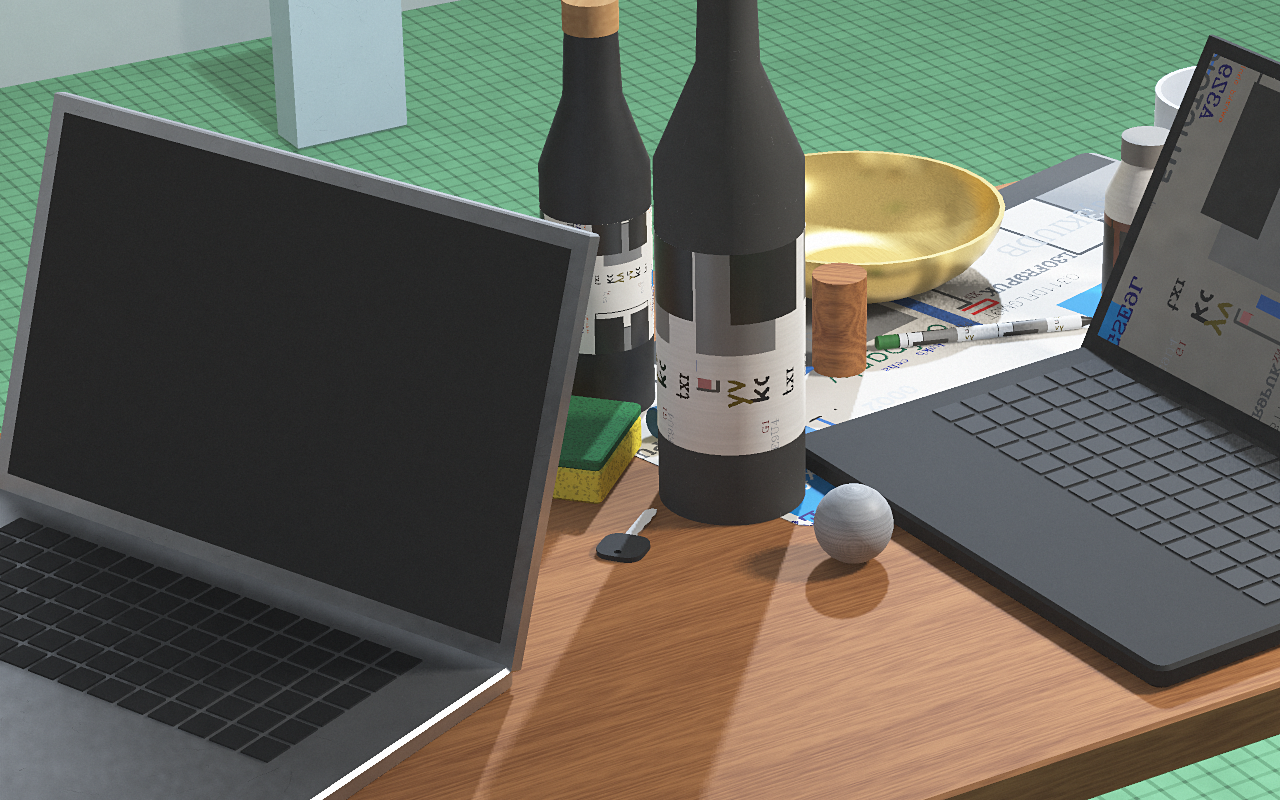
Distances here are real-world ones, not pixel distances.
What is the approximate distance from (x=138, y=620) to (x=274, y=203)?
0.213m

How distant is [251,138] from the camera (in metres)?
4.357

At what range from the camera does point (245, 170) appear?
1824 millimetres

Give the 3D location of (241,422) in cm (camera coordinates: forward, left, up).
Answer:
(183.1, 19.6, -1.1)

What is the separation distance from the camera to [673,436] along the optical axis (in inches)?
74.38

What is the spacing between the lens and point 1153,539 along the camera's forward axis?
1845 millimetres

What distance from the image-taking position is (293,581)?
181.6 centimetres

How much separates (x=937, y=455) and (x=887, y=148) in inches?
93.60

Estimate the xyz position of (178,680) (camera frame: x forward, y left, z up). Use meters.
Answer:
(1.738, 0.216, -0.131)

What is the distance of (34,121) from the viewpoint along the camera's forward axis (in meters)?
4.421

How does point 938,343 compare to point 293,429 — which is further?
point 938,343

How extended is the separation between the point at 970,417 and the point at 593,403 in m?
0.200

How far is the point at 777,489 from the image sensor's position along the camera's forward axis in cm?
189.4

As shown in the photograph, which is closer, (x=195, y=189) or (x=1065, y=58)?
(x=195, y=189)

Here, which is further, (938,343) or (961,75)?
(961,75)

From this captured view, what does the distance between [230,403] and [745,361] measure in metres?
0.256

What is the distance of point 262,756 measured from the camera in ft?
5.492
